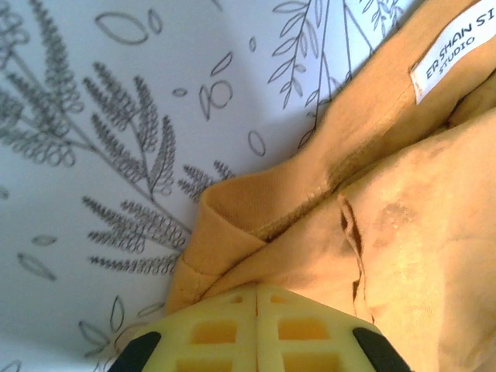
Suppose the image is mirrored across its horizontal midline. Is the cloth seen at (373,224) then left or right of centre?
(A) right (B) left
A
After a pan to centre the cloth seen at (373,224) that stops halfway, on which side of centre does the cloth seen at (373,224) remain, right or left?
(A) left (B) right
B
